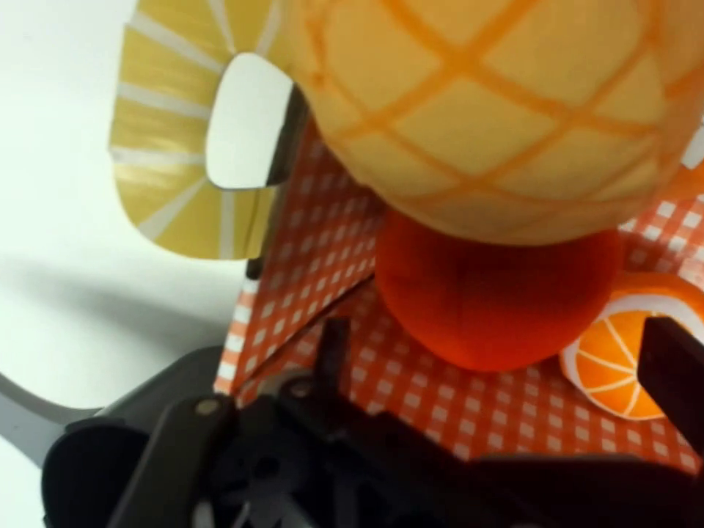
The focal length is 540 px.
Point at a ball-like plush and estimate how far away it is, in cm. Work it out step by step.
Position in the image: (496, 301)
Endpoints: (378, 287), (603, 305)
Span in the image = √((603 - 378)² + (305 - 287)²) = 226 px
Physical span ≈ 7.1 cm
Depth = focal length · physical span / span in the image = 540 · 7.1 / 226 = 17.0 cm
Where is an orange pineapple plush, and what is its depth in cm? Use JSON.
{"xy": [504, 125], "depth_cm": 7.8}
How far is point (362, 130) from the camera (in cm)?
8.7
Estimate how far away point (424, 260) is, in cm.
16.1
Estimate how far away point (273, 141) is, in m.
0.243
